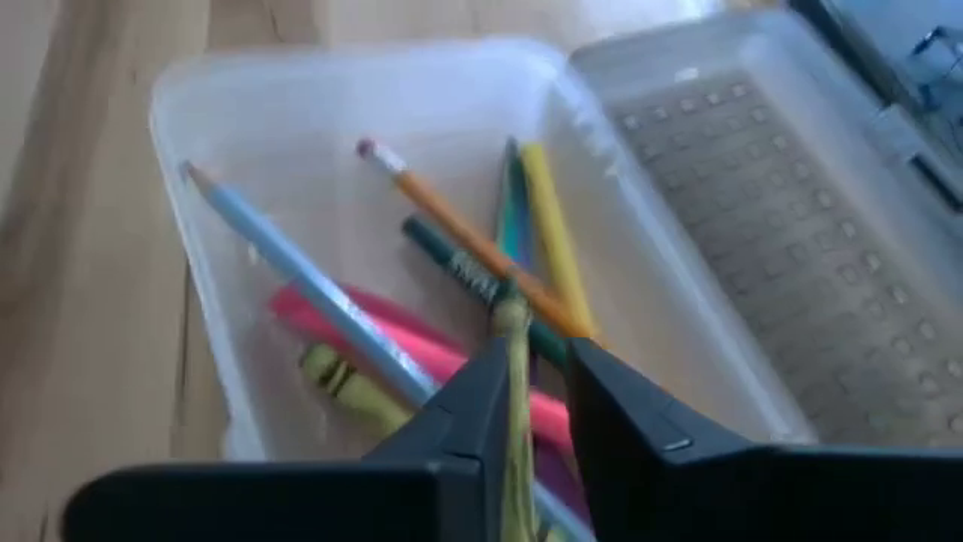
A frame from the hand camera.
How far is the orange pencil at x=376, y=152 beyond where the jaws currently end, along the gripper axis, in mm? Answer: 77 mm
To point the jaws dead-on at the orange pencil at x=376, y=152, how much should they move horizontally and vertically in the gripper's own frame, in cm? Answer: 5.0 cm to the left; 3.5 cm up
